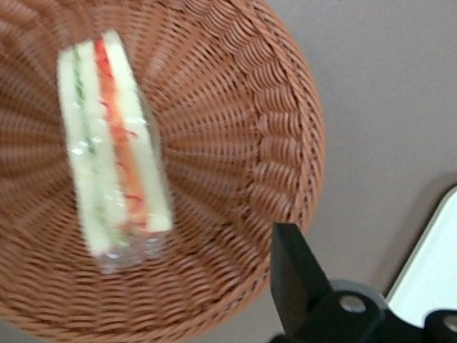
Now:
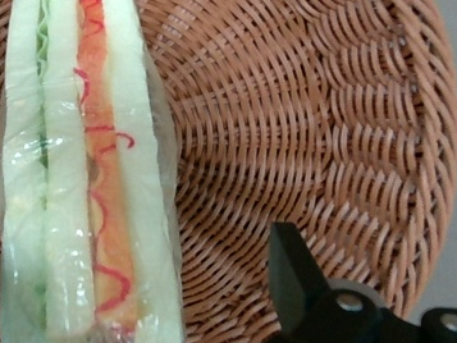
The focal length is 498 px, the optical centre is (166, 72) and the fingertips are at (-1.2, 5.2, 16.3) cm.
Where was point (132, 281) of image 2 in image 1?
[143, 199]
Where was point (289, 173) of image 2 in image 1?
[236, 148]
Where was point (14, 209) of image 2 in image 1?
[81, 175]
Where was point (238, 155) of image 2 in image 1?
[202, 141]
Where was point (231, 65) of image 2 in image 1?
[189, 87]
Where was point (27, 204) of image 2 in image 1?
[87, 172]
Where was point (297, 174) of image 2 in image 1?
[241, 148]
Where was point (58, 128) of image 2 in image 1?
[96, 133]
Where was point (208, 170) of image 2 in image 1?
[185, 152]
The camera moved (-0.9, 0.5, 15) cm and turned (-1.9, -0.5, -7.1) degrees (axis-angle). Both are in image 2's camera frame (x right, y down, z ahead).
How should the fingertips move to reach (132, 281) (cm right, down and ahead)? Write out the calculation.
Match in image 1: (143, 199)
Lens distortion: small
Corrected for the turn = (143, 199) rotated by (1.9, 0.5, 7.1) degrees = (133, 178)
Disparity in y = 178 − 281 = -103 px
Pixels from centre = 178 − 72 = 106 px
Depth = (focal length × move down − pixels from centre × move ahead) / disparity = (498 × 0.5 − 106 × 15) / (-103) = (249 − 1590) / (-103) = -1341 / (-103) = 13.0 cm
Right of the camera = (x − centre x) × depth / focal length = (132 − 166) × 13.0 / 498 = -0.9 cm
Down from the camera = (y − centre y) × depth / focal length = (281 − 72) × 13.0 / 498 = 5.5 cm
From the fingertips = (right, down, depth) − fingertips = (-0.9, 5.5, 13.0) − (-1.2, 5.2, 16.3) = (0.3, 0.3, -3.3) cm
If I closed now, would that point be between the fingertips? maybe
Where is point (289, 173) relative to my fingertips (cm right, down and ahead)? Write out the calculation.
Match in image 1: (236, 148)
Lens distortion: small
Corrected for the turn = (236, 148) rotated by (1.9, 0.5, 7.1) degrees = (231, 140)
Disparity in x = 231 − 289 = -58 px
Pixels from centre = 231 − 166 = 65 px
Depth = (focal length × move right − pixels from centre × move ahead) / disparity = (498 × (-0.9) − 65 × 15) / (-58) = (-448.2 − 975) / (-58) = -1423.2 / (-58) = 24.5 cm
Right of the camera = (x − centre x) × depth / focal length = (289 − 166) × 24.5 / 498 = 6.1 cm
Down from the camera = (y − centre y) × depth / focal length = (173 − 72) × 24.5 / 498 = 5.0 cm
From the fingertips = (right, down, depth) − fingertips = (6.1, 5.0, 24.5) − (-1.2, 5.2, 16.3) = (7.3, -0.2, 8.2) cm
If I closed now, would that point be between the fingertips? no
